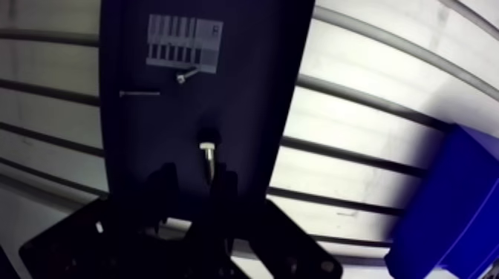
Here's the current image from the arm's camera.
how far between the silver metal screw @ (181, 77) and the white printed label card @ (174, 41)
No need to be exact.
25 millimetres
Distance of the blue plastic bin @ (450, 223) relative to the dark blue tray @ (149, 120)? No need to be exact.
256 millimetres
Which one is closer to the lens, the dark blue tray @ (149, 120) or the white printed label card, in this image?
the white printed label card
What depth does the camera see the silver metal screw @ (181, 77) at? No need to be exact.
183 millimetres
